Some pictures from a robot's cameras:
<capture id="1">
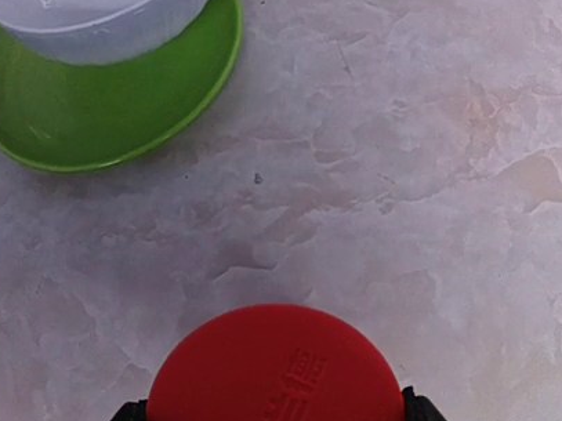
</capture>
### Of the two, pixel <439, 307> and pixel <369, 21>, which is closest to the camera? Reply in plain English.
Pixel <439, 307>.

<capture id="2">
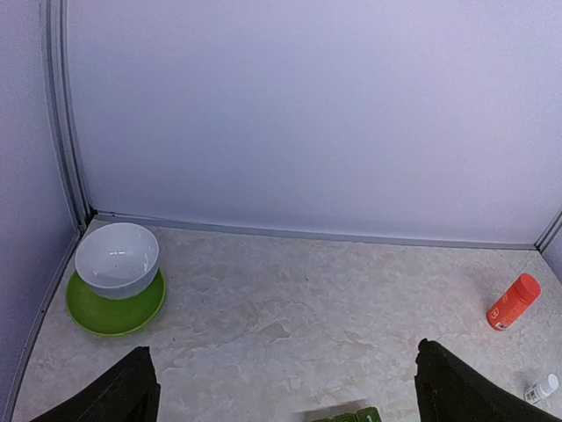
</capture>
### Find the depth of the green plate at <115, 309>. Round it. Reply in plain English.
Depth: 37cm.

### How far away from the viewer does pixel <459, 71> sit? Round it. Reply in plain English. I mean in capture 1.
Roughly 24cm from the viewpoint.

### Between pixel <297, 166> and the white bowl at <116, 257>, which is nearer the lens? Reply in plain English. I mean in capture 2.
The nearer one is the white bowl at <116, 257>.

